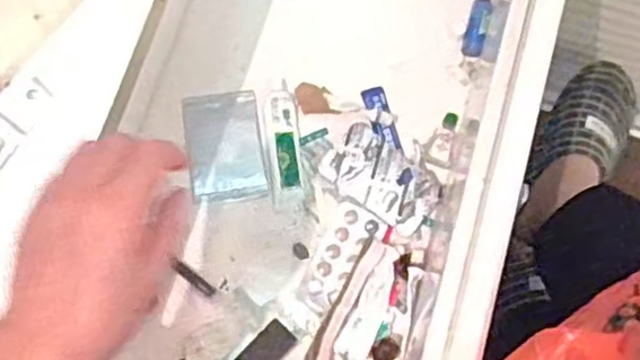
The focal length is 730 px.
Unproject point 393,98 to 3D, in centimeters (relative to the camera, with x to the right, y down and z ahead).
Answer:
(6.8, -7.5, 67.5)

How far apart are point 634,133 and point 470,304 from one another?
2.258 feet

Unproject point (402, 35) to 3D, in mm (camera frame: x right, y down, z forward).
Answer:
(78, -137, 693)

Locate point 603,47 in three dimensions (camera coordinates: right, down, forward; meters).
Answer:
(0.378, -0.176, 0.972)

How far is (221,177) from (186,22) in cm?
15.8

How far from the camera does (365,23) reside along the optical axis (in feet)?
2.28

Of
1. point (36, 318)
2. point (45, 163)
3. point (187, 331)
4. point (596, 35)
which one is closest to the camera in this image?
point (36, 318)

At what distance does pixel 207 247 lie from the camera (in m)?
0.63

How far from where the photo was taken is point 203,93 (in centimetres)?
67.1

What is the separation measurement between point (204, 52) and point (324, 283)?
24.3 cm

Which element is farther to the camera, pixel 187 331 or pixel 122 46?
pixel 187 331

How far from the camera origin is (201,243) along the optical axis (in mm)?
635

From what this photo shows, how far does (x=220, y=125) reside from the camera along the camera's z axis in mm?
663

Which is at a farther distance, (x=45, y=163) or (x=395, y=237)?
(x=395, y=237)

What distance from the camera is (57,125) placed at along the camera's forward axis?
0.48 metres

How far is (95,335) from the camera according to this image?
37.0cm

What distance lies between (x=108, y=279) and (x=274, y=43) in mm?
362

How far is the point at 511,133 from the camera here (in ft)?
1.72

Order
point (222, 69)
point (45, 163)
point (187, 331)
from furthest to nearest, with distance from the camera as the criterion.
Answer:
1. point (222, 69)
2. point (187, 331)
3. point (45, 163)

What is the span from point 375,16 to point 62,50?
0.31m

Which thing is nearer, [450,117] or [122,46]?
[122,46]

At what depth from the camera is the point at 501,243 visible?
495 mm

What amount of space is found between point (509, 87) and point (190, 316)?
0.32m
